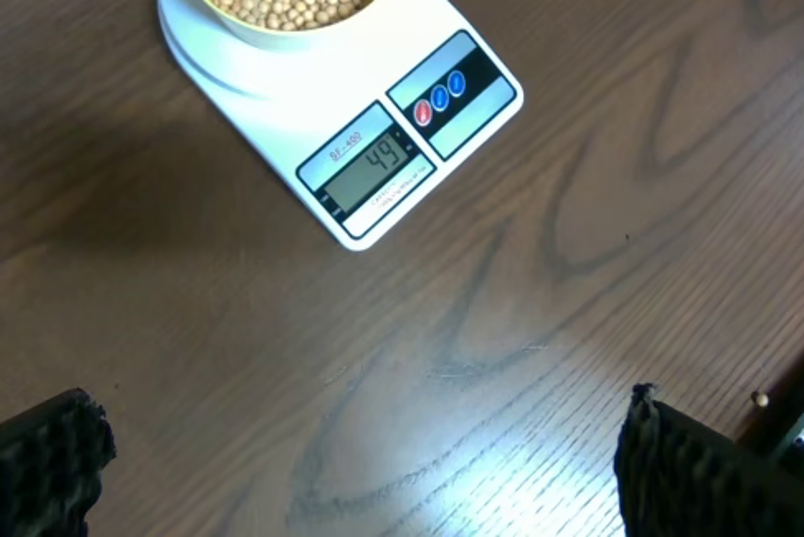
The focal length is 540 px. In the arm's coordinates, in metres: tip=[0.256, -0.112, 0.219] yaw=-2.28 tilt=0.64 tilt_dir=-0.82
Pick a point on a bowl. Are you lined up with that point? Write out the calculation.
Bowl: pixel (269, 40)
Where the gripper would land if it went straight down: (334, 366)
Error right in the picture ≈ -0.038 m
Error up in the picture ≈ 0.166 m
Picture right, in the arm's axes = (cos(yaw), sin(yaw)) = (cos(-2.28), sin(-2.28)) = (-0.651, -0.759)
Picture up, in the arm's axes = (-sin(yaw), cos(yaw)) = (0.759, -0.651)
Move = error right * picture right + error up * picture up = -0.038 * (-0.651, -0.759) + 0.166 * (0.759, -0.651) = (0.151, -0.079) m
Goal = tip + move = (0.256, -0.112) + (0.151, -0.079) = (0.407, -0.191) m
Distance to move = sqrt(0.151^2 + (-0.079)^2) = 0.170 m
Lined up (within 0.02 m)? 0.170 >= 0.02, so no
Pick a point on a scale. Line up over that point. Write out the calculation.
Scale: pixel (365, 113)
Where the gripper would land if it went straight down: (334, 366)
Error right in the picture ≈ 0.015 m
Error up in the picture ≈ 0.148 m
Picture right, in the arm's axes = (cos(yaw), sin(yaw)) = (cos(-2.28), sin(-2.28)) = (-0.651, -0.759)
Picture up, in the arm's axes = (-sin(yaw), cos(yaw)) = (0.759, -0.651)
Move = error right * picture right + error up * picture up = 0.015 * (-0.651, -0.759) + 0.148 * (0.759, -0.651) = (0.103, -0.108) m
Goal = tip + move = (0.256, -0.112) + (0.103, -0.108) = (0.359, -0.220) m
Distance to move = sqrt(0.103^2 + (-0.108)^2) = 0.149 m
Lined up already (within 0.02 m)? 0.149 >= 0.02, so no
